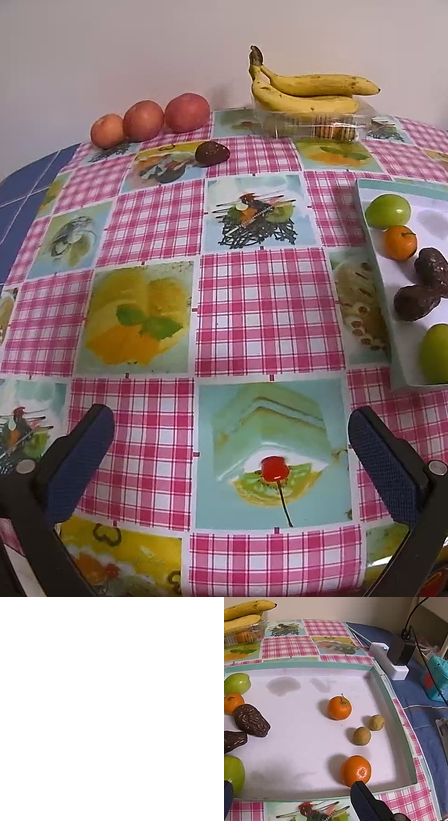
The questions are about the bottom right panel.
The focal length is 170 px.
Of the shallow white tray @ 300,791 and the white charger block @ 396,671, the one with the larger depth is the white charger block.
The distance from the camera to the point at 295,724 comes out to 24.2 centimeters.
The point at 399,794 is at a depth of 20.9 centimeters.
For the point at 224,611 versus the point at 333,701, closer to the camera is the point at 333,701.
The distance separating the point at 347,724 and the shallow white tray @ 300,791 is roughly 12.2 centimeters.
